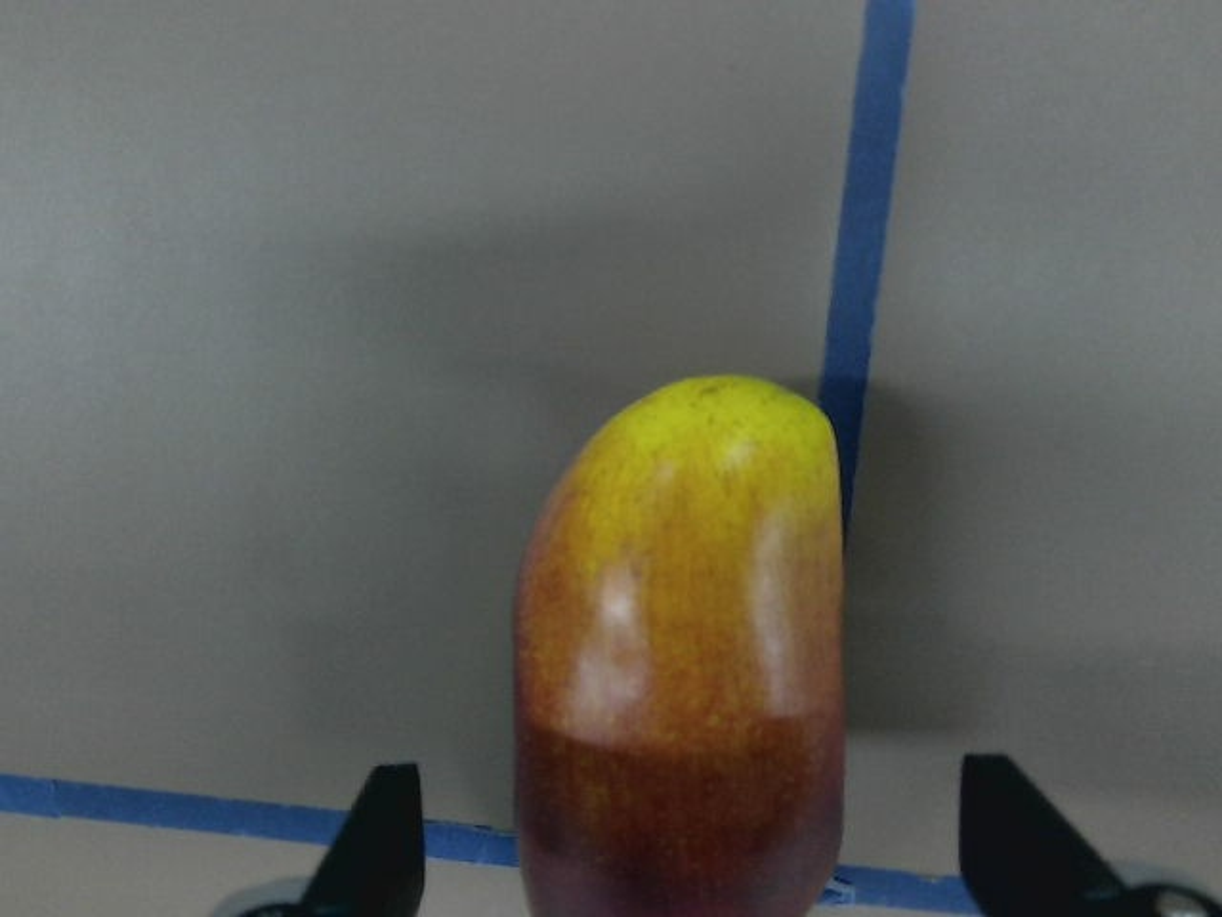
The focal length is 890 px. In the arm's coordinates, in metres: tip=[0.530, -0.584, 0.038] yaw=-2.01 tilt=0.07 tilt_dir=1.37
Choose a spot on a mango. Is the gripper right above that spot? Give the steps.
Mango: pixel (680, 682)
Where the gripper would land: (684, 779)
Gap right in the picture ≈ -0.001 m
Gap up in the picture ≈ 0.025 m
Picture right, in the arm's axes = (cos(yaw), sin(yaw)) = (cos(-2.01), sin(-2.01)) = (-0.425, -0.905)
Picture up, in the arm's axes = (-sin(yaw), cos(yaw)) = (0.905, -0.425)
Move = gap right × picture right + gap up × picture up = -0.001 × (-0.425, -0.905) + 0.025 × (0.905, -0.425) = (0.023, -0.010) m
Target = tip + move = (0.530, -0.584) + (0.023, -0.010) = (0.553, -0.594) m
Length of the move = √(0.023² + (-0.010)²) = 0.025 m
Lined up (within 0.02 m)? 0.025 ≥ 0.02, so no
